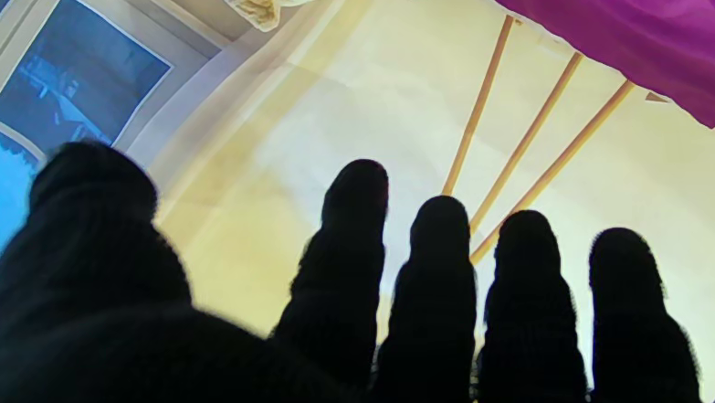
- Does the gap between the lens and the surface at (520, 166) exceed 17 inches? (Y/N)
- Y.
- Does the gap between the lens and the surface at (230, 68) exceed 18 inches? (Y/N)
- Y.
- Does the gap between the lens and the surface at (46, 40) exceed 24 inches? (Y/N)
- Y.
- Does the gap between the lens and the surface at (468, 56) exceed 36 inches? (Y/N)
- N.
